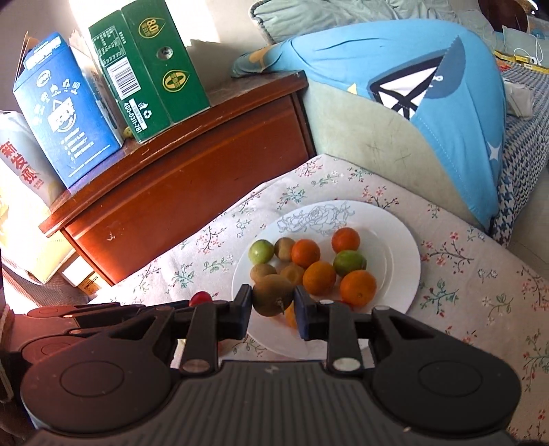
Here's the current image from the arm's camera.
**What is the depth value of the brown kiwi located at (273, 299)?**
5.1 inches

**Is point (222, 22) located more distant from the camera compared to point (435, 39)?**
yes

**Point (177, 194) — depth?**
14.9 inches

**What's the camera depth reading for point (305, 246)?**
10.4 inches

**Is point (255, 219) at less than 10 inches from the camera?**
no

